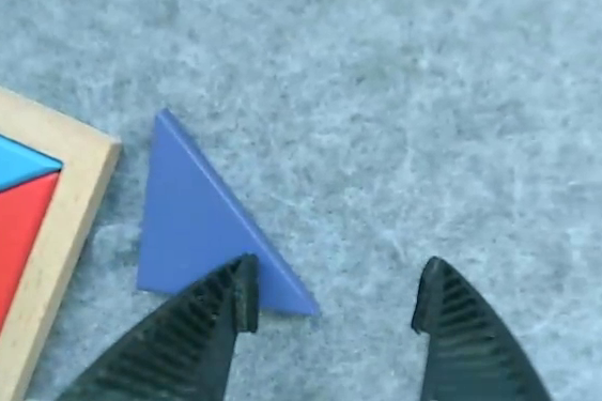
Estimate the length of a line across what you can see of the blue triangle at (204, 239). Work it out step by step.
True span ≈ 3.6 cm
Edges: (139, 289), (244, 209)
Apparent span = √((244 - 139)² + (289 - 209)²) = 132 px
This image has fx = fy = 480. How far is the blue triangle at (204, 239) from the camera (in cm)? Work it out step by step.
Depth = focal length · true span / apparent span = 480 · 3.6 / 132 = 13.1 cm
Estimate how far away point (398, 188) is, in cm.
12.9
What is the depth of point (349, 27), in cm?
12.4
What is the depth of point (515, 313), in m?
0.13
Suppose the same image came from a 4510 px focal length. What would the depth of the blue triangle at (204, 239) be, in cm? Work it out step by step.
Depth = focal length · true span / apparent span = 4510 · 3.6 / 132 = 123.0 cm
